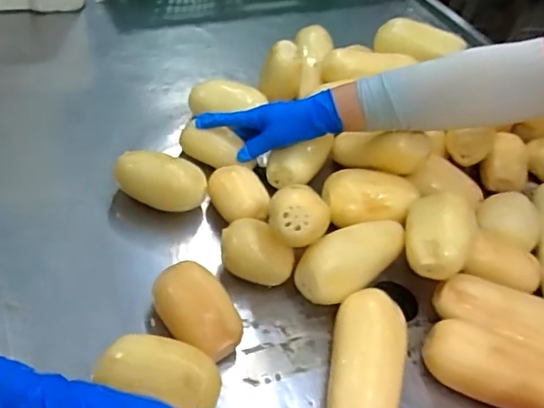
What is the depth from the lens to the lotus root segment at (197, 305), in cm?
58.9
